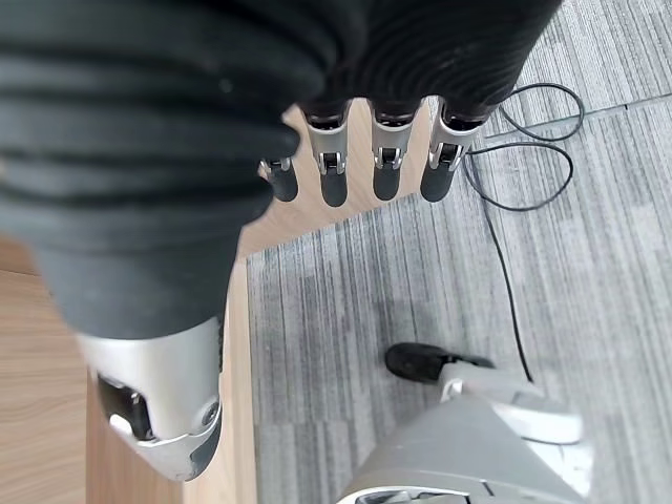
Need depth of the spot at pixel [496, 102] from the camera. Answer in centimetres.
About 9.4 cm.
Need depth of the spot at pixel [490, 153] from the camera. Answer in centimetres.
About 60.3 cm.
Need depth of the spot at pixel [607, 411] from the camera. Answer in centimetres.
About 49.0 cm.
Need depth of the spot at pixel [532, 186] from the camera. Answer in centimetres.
About 57.3 cm.
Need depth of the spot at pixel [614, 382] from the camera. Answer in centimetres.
About 49.3 cm.
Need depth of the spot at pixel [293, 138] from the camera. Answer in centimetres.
About 6.8 cm.
